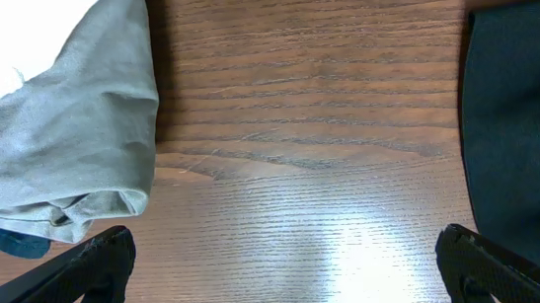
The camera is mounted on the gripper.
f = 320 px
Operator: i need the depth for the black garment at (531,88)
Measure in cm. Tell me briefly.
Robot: About 22.6 centimeters from the camera.
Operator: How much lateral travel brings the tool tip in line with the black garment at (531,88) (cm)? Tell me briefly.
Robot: 17.5 centimeters to the right, approximately.
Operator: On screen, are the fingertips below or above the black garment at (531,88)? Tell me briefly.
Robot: The fingertips appear below the black garment at (531,88) in the photo.
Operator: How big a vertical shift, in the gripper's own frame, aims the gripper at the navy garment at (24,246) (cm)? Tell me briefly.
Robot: A correction of 12.1 centimeters down.
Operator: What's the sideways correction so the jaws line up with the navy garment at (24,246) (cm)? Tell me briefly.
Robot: 20.6 centimeters to the left, roughly.
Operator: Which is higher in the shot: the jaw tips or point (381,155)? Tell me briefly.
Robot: Point (381,155) is higher in the shot.
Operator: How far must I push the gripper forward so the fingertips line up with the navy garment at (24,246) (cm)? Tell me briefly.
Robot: The navy garment at (24,246) is 11.2 centimeters ahead.
